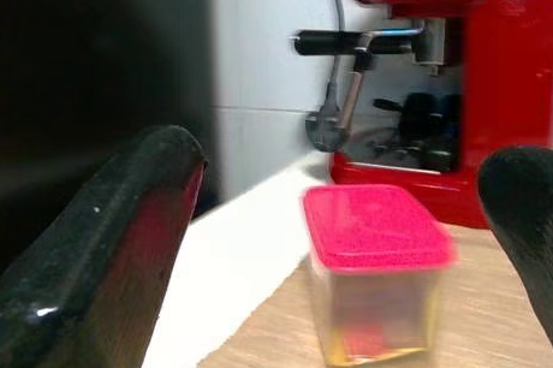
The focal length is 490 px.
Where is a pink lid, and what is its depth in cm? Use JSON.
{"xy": [368, 226], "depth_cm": 23.7}
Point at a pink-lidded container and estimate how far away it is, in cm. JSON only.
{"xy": [381, 253], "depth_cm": 21.4}
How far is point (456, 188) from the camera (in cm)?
40.4
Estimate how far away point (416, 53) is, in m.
0.482
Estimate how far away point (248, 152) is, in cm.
75.2
